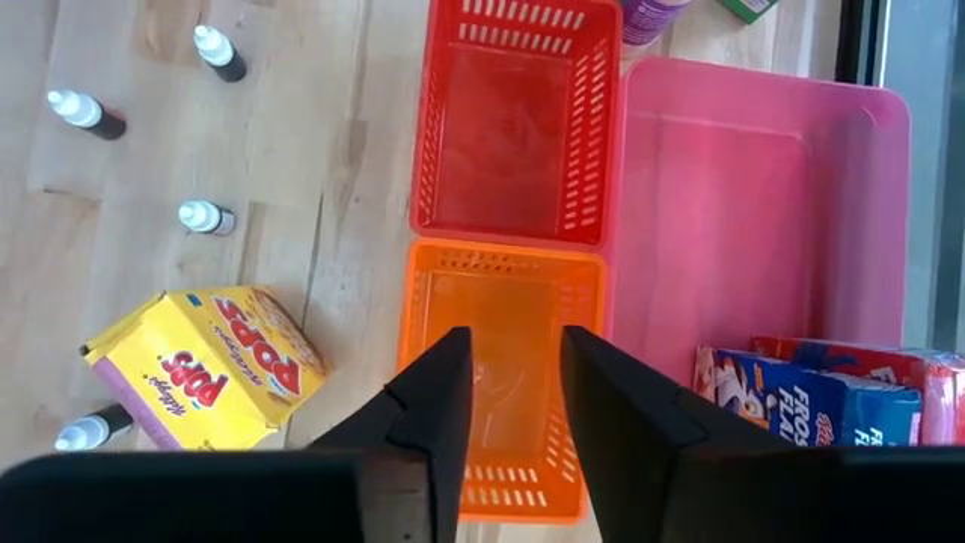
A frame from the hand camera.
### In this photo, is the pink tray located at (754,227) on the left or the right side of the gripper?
right

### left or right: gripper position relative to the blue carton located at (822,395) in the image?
left

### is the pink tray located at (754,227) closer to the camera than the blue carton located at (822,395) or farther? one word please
farther

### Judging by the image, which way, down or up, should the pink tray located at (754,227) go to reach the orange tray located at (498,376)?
down

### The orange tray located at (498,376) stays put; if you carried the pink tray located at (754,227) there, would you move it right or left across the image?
left

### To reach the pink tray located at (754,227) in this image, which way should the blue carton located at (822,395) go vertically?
up

